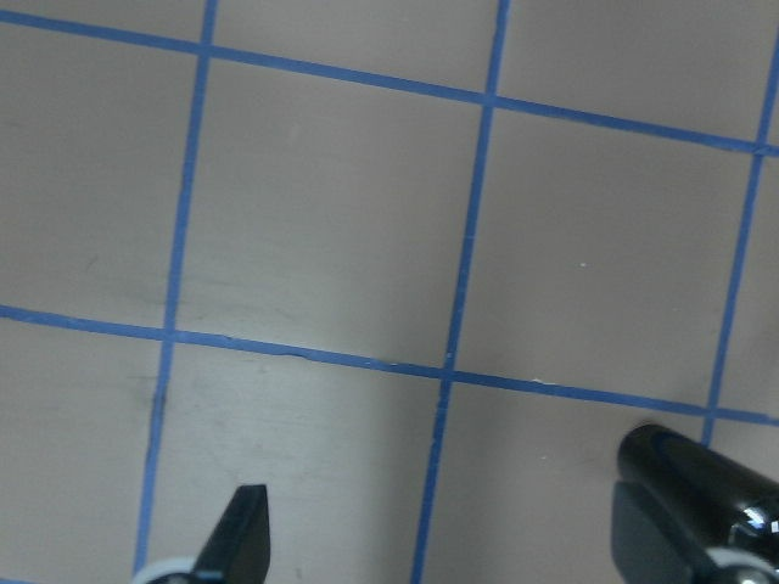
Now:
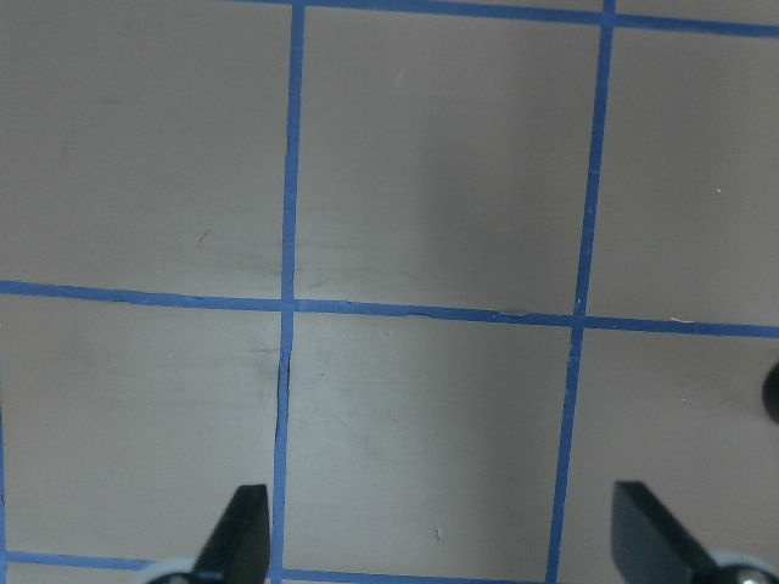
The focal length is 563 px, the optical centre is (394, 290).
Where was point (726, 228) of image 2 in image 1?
[589, 298]
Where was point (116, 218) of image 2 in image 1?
[8, 237]
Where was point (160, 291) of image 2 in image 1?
[44, 311]
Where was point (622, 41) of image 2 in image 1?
[501, 121]
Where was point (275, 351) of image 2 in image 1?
[152, 378]
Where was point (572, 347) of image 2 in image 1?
[440, 398]
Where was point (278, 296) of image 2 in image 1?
[159, 325]
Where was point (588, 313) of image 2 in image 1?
[457, 367]
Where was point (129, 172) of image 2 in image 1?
[26, 194]
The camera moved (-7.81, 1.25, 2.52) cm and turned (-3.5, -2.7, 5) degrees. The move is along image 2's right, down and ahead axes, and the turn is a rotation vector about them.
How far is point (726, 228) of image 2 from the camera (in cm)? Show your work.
Match in image 1: (589, 298)
Lens distortion: small
With the camera's turn undone = (589, 298) rotated by (3.5, 2.7, -5) degrees = (618, 245)
Parallax in x = 618 − 726 = -108 px
Pixels from centre = 618 − 394 = 224 px
Depth = (focal length × move right − pixels from centre × move ahead) / parallax = (563 × (-7.81) − 224 × 2.52) / (-108) = (-4397.03 − 564.48) / (-108) = -4961.51 / (-108) = 45.9 cm
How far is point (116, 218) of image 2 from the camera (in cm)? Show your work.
Match in image 1: (8, 237)
Lens distortion: small
With the camera's turn undone = (8, 237) rotated by (3.5, 2.7, -5) degrees = (39, 236)
Parallax in x = 39 − 116 = -77 px
Pixels from centre = 39 − 394 = -355 px
Depth = (focal length × move right − pixels from centre × move ahead) / parallax = (563 × (-7.81) − (-355) × 2.52) / (-77) = (-4397.03 − (-894.6)) / (-77) = -3502.43 / (-77) = 45.5 cm
